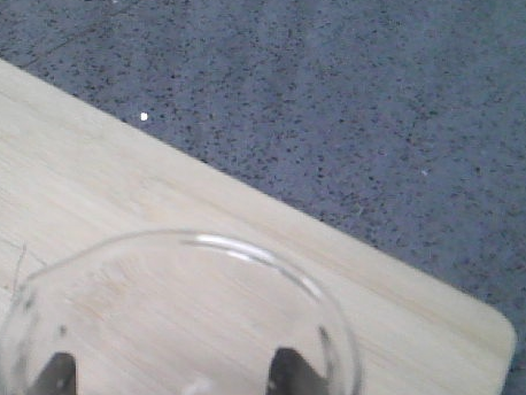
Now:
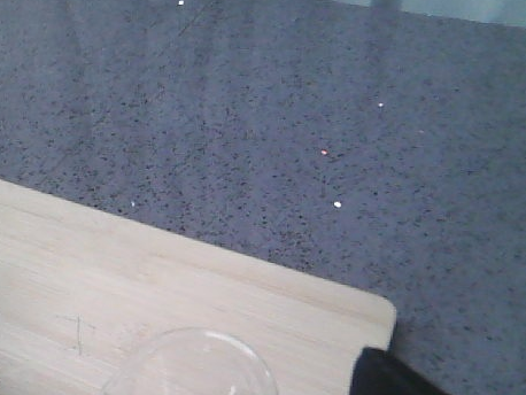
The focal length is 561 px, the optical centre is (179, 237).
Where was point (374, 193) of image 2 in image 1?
[476, 169]
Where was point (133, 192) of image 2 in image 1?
[147, 102]
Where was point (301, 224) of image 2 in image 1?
[371, 188]
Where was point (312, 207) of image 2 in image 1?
[389, 169]
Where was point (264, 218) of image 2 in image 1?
[321, 170]
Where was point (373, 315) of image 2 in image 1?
[482, 335]
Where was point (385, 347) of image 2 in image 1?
[497, 387]
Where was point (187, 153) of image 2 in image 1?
[229, 70]
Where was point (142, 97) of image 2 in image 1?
out of view
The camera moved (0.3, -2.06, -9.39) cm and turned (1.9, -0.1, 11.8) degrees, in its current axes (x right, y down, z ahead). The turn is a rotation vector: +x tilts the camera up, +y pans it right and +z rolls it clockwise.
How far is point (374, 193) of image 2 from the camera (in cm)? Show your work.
Same point in image 1: (476, 169)
Lens distortion: small
Without the rotation = (476, 169) rotated by (-1.9, 0.1, -11.8) degrees = (457, 129)
Disparity in x = 457 − 374 = 83 px
Pixels from centre = 457 − 179 = 278 px
Depth = (focal length × move right − pixels from centre × move ahead) / disparity = (561 × 0.3 − 278 × (-9.39)) / 83 = (168.3 − (-2610.42)) / 83 = 2778.72 / 83 = 33.5 cm
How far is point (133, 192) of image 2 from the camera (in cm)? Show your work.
Same point in image 1: (147, 102)
Lens distortion: small
Without the rotation = (147, 102) rotated by (-1.9, 0.1, -11.8) degrees = (123, 131)
Disparity in y = 131 − 192 = -61 px
Pixels from centre = 131 − 237 = -106 px
Depth = (focal length × move down − pixels from centre × move ahead) / disparity = (561 × (-2.06) − (-106) × (-9.39)) / (-61) = (-1155.66 − 995.34) / (-61) = -2151 / (-61) = 35.3 cm
